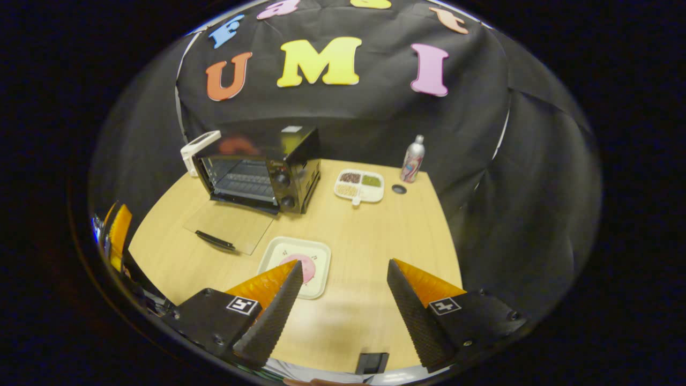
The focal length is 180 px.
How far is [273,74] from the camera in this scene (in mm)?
502

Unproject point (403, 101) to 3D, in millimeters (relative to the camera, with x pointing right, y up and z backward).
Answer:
(232, 426, -553)

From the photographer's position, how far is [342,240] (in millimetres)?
410

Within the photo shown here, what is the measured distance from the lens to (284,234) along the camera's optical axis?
418 mm

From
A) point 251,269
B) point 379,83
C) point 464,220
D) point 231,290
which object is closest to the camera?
point 231,290

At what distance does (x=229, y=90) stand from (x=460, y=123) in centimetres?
108.5

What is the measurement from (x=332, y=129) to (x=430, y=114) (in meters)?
0.426

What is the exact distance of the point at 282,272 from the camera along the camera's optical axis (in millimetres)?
118

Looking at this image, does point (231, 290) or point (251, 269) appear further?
point (251, 269)

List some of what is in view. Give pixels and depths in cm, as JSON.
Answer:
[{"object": "white tray", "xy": [316, 252], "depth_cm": 37.9}]

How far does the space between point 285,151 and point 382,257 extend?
13.93 inches

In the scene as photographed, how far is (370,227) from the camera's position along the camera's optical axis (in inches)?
17.60

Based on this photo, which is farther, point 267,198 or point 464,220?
point 464,220

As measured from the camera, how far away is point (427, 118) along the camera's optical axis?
1.915ft

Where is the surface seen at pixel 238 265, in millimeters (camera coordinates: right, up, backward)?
(-256, -189, -328)

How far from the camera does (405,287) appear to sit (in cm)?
9.7

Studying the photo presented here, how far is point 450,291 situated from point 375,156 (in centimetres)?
73.4

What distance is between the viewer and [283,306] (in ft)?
0.280
